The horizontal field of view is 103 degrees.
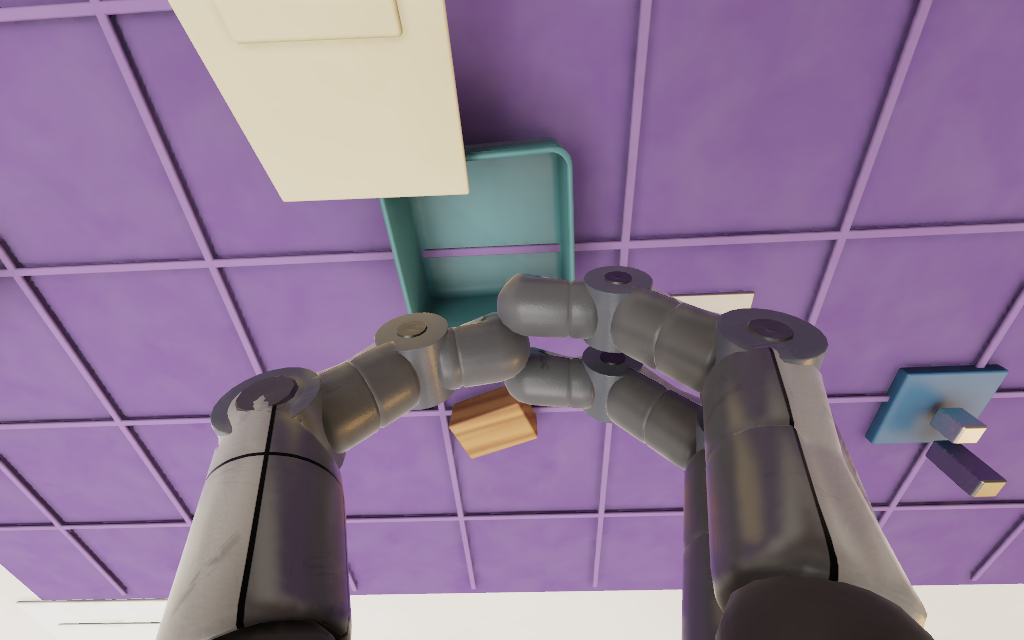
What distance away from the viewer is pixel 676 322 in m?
0.081

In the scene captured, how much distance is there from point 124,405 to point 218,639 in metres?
0.424

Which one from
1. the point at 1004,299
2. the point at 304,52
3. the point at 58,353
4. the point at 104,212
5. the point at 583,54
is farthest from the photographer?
the point at 58,353

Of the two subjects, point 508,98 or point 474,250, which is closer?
point 508,98

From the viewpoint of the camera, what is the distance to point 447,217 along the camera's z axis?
10.32 inches

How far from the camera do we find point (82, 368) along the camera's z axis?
32.2cm

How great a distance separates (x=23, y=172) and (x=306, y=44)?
0.250 meters

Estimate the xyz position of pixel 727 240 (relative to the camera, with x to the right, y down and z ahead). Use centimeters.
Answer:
(14.0, -5.2, 26.6)

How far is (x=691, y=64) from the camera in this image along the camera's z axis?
222 mm

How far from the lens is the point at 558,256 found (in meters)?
0.273

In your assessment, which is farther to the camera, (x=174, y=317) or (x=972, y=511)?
(x=972, y=511)

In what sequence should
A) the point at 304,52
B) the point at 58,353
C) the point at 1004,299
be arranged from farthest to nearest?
the point at 58,353
the point at 1004,299
the point at 304,52

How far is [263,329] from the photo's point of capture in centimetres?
30.8

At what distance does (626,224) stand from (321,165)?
0.177m

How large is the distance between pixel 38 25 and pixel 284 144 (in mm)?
173

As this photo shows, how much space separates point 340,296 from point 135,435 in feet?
0.834

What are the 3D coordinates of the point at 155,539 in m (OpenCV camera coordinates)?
(-0.385, 0.237, 0.441)

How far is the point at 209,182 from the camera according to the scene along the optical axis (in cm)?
25.6

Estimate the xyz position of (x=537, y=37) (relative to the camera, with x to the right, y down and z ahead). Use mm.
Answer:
(14, -150, 217)

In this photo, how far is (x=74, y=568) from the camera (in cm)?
47.0

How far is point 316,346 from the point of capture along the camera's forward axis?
0.316m

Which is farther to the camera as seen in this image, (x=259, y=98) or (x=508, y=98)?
(x=508, y=98)

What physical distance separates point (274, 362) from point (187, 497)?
0.213 m
